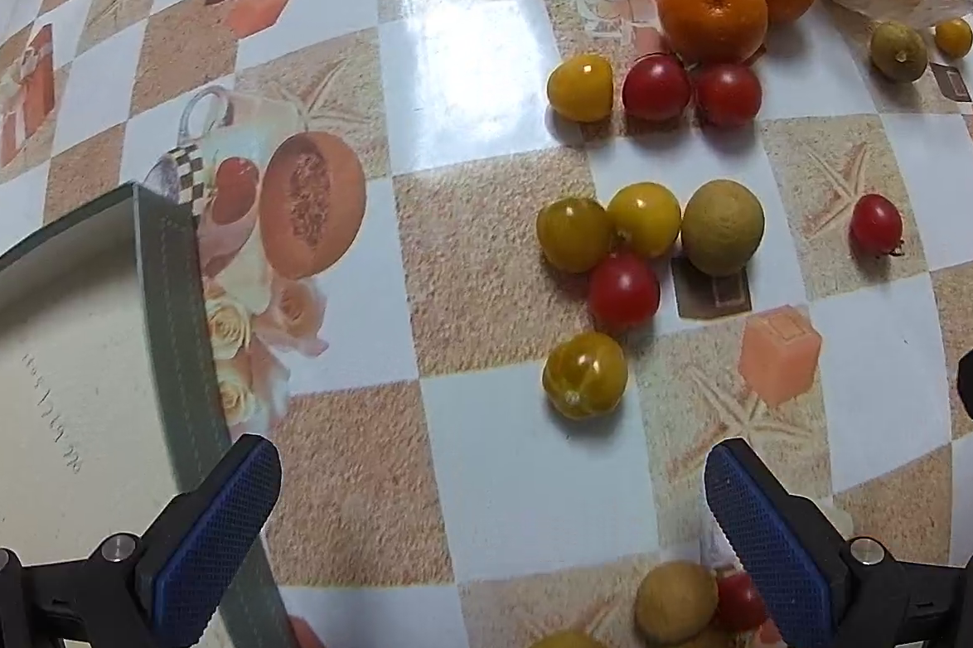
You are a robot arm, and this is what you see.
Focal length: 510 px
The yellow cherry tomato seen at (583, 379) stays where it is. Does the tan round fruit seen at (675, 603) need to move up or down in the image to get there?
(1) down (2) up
(2) up
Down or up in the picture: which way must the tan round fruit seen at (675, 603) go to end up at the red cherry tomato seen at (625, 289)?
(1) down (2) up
(2) up
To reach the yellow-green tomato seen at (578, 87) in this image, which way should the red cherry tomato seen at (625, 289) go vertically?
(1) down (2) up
(2) up
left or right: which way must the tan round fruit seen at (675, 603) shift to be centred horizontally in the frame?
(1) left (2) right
(1) left
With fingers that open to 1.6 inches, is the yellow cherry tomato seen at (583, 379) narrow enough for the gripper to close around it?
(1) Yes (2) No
(1) Yes
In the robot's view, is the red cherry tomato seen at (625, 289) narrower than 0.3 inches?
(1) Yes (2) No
(2) No
